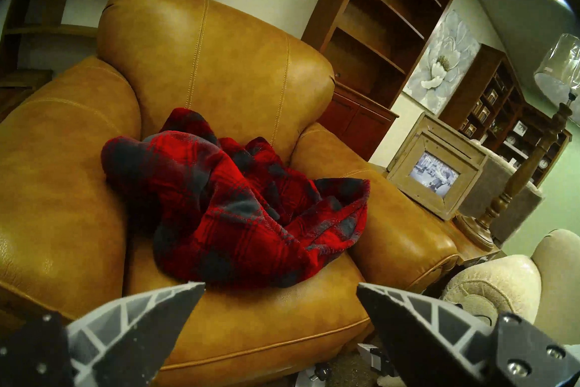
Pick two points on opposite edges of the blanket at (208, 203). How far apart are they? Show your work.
Physical size ≈ 39.7 cm
Opposite edges: (101, 163), (340, 253)
Size in pixels = √((340 − 101)² + (253 − 163)²) = 255 px
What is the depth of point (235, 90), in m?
0.691
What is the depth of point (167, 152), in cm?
31.4
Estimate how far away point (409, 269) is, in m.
0.545
